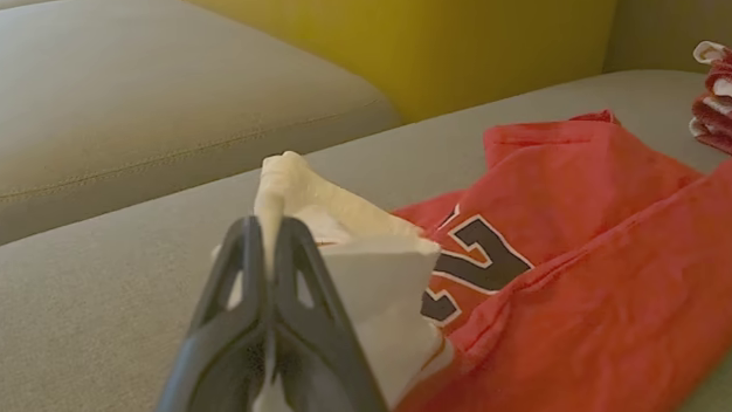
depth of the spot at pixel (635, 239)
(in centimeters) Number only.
33.5
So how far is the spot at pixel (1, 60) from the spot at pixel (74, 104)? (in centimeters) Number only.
36.9
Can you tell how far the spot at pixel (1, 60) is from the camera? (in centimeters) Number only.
89.1
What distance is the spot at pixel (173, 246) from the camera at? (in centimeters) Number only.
37.2
